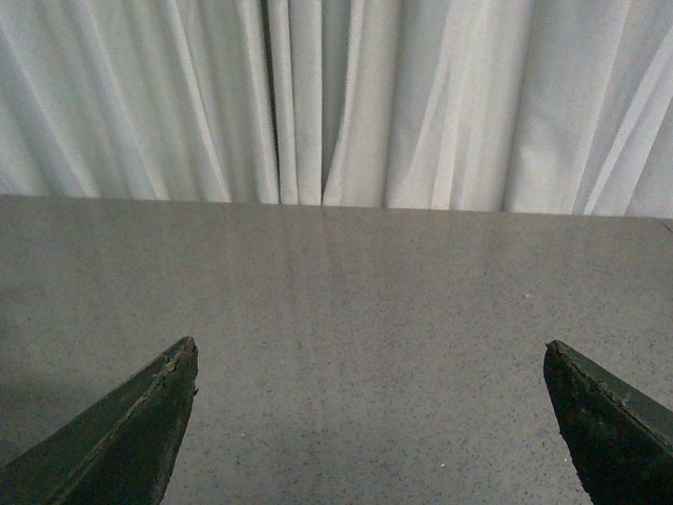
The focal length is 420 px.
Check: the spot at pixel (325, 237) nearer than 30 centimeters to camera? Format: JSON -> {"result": false}
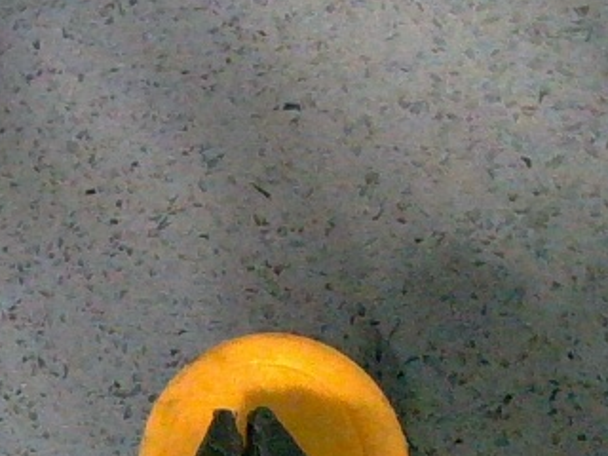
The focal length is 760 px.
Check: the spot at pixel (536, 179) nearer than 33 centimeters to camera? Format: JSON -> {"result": true}
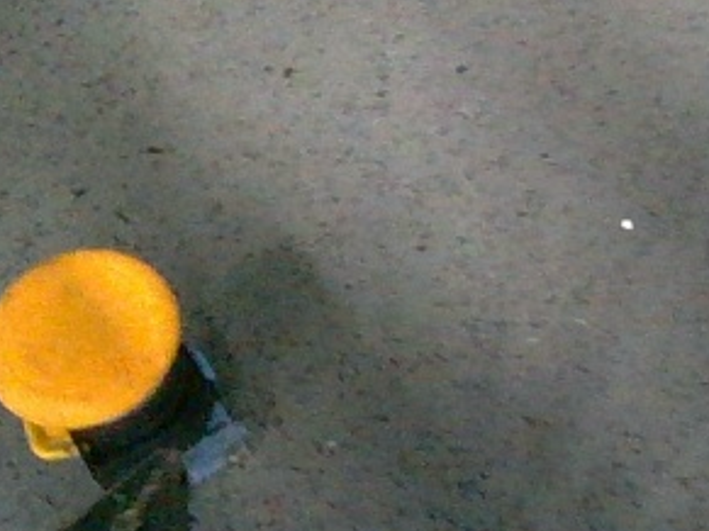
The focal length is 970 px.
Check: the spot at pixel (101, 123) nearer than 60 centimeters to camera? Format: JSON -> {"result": true}
